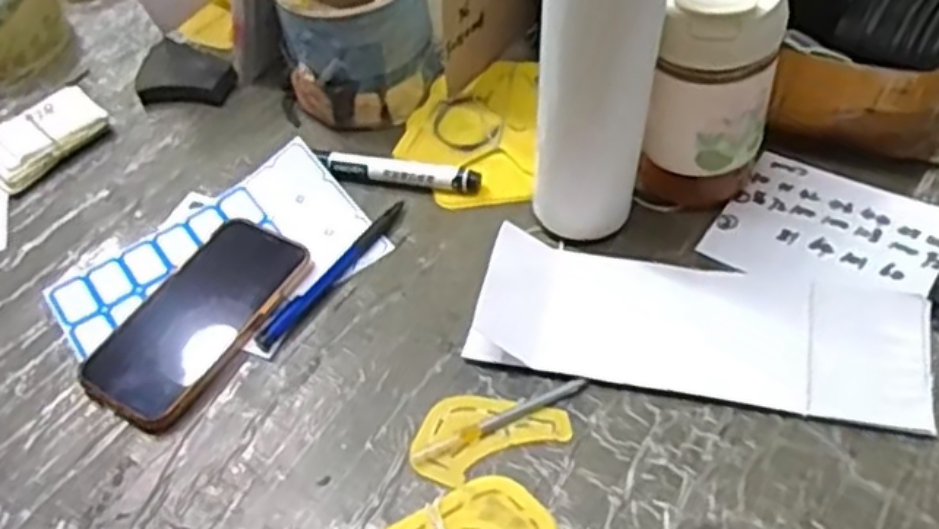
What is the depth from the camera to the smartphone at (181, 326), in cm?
55.9
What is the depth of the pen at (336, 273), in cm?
58.1
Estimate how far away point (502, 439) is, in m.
0.497
